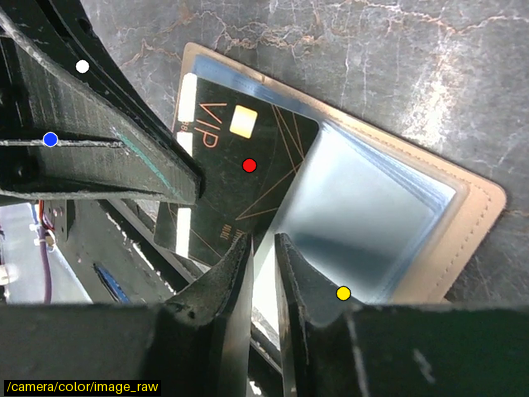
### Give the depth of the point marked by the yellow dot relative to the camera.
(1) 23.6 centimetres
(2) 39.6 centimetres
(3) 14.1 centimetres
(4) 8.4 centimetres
4

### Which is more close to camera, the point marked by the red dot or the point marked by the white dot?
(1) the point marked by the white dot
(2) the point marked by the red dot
1

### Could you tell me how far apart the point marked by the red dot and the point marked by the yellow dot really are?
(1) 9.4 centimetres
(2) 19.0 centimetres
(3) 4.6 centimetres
1

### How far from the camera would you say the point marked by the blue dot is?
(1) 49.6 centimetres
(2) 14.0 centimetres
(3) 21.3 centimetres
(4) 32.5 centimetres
2

